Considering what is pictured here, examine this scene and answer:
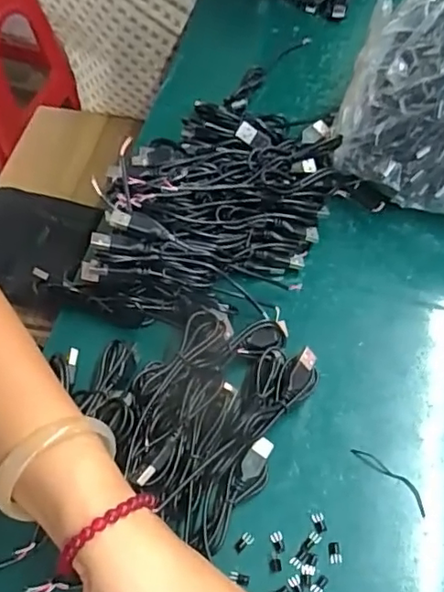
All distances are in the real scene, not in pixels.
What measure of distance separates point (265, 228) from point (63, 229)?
0.347m

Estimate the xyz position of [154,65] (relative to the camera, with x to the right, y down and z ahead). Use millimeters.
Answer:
(-78, -267, 767)

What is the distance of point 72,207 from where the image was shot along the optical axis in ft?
2.289

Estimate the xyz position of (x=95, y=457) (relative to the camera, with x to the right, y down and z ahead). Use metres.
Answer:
(-0.057, 0.075, 0.251)

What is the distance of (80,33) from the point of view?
77.3 centimetres

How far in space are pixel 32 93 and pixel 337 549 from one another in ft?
5.419

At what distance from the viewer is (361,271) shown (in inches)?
17.21

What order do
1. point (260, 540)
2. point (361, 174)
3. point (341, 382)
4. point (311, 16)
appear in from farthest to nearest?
point (311, 16) > point (361, 174) > point (341, 382) > point (260, 540)

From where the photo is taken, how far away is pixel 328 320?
406mm

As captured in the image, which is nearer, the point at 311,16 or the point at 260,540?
the point at 260,540

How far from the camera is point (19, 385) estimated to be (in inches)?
10.74

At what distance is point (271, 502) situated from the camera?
0.323 meters

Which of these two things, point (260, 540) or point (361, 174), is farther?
point (361, 174)

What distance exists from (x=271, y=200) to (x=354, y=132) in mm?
83

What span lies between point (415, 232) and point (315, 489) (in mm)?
234

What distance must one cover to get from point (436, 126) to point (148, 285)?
0.229 m

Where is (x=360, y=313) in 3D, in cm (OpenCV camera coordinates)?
(10.2, 1.5, 41.4)

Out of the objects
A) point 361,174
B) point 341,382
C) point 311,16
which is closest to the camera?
point 341,382

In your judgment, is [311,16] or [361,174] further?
[311,16]

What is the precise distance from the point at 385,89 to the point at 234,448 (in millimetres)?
278

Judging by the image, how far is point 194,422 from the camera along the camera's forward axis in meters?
0.332

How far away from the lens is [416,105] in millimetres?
416

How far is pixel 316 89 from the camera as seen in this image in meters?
0.563
